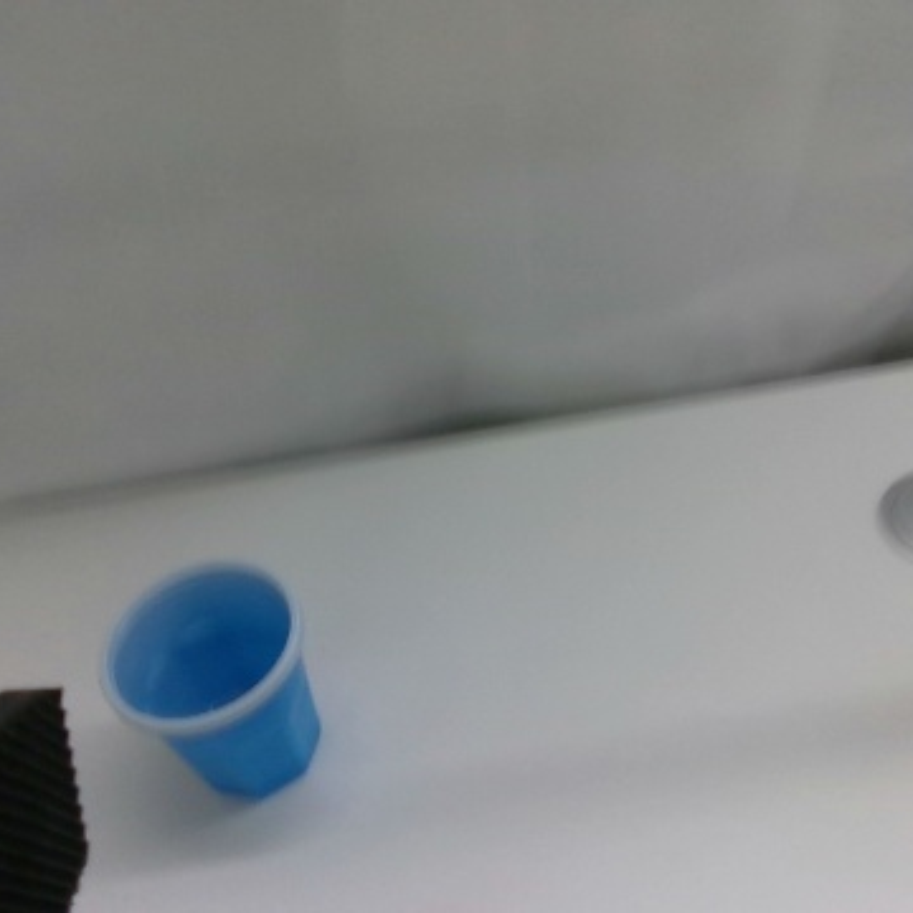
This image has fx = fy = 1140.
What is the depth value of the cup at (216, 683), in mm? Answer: The range from the camera to the cup at (216, 683) is 459 mm.
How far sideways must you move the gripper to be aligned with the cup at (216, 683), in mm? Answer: The lateral shift required before the jaws line up with the cup at (216, 683) is 114 mm left.
